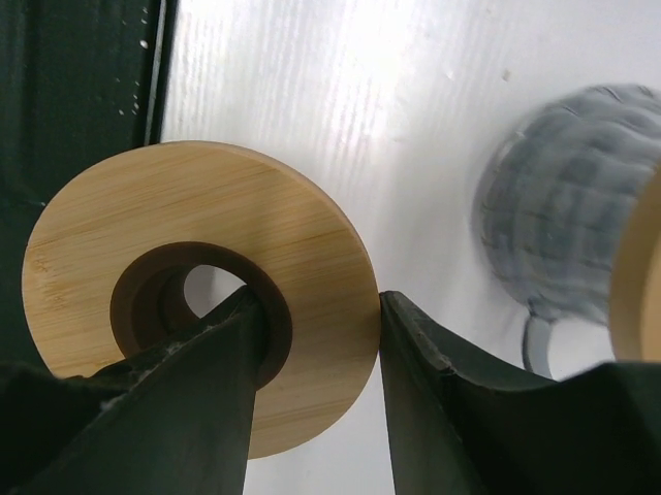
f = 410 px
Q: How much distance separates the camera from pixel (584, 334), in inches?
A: 9.0 inches.
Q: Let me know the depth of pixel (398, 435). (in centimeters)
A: 10.7 centimeters.
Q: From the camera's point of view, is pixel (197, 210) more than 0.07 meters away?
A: Yes.
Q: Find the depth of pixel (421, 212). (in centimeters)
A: 19.5 centimeters.
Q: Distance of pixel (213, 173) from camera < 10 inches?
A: Yes.
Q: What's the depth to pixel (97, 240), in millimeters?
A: 128 millimeters.
